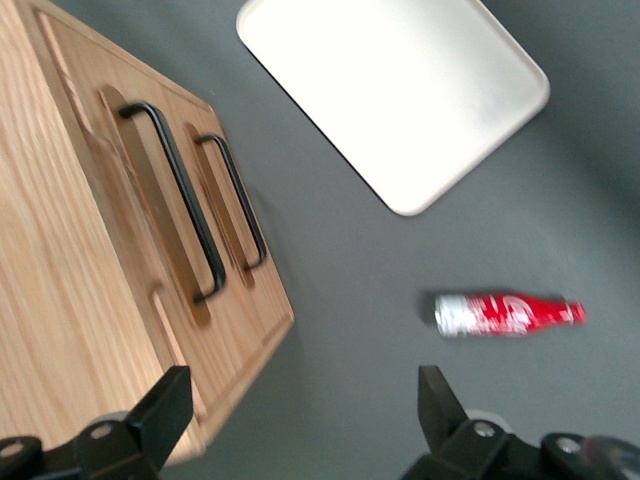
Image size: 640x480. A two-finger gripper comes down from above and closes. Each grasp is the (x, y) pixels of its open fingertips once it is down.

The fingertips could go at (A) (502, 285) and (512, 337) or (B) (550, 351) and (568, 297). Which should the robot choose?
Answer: A

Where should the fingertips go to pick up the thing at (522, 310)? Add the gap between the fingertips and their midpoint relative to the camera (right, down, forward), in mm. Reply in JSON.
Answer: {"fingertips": [[494, 338], [512, 283]], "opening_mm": 81, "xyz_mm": [248, 98, 531]}

